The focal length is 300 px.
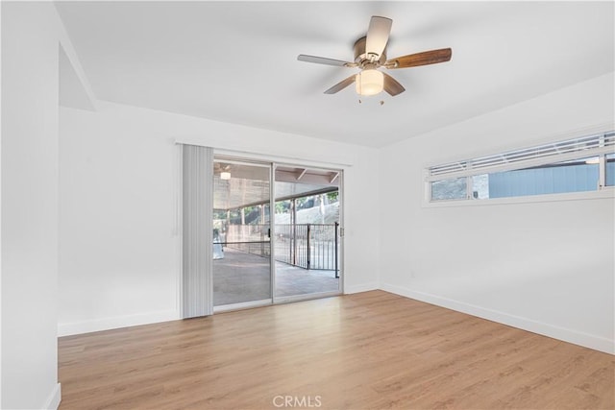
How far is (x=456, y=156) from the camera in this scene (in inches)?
157

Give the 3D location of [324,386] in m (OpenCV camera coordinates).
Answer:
(0.12, 1.32, 2.15)

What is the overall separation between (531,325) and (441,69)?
111 inches

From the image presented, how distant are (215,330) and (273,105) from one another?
2595 mm

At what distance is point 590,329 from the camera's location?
2.76m

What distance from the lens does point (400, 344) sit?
113 inches

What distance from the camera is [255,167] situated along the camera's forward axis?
14.0 feet

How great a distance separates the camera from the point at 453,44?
7.35 feet

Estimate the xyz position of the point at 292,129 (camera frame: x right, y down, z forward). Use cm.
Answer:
(-21, -109, 425)

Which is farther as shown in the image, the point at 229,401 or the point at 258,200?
the point at 258,200

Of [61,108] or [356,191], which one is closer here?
[61,108]

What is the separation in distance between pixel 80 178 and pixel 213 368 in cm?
246

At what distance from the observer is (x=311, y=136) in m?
4.63

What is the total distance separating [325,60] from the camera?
2.09 meters

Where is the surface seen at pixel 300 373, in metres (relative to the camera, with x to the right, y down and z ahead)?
(-0.06, 1.33, 2.32)

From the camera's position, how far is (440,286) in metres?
4.15

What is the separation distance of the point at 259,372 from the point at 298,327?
1001 mm

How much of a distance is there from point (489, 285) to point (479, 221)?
79 cm

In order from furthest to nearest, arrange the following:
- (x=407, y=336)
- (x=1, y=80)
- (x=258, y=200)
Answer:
(x=258, y=200), (x=407, y=336), (x=1, y=80)

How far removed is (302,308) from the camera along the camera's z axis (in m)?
4.04

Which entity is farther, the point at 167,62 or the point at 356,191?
the point at 356,191

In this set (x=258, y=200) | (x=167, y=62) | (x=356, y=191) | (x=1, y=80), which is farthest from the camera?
(x=356, y=191)

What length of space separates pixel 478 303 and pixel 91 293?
4.49 m
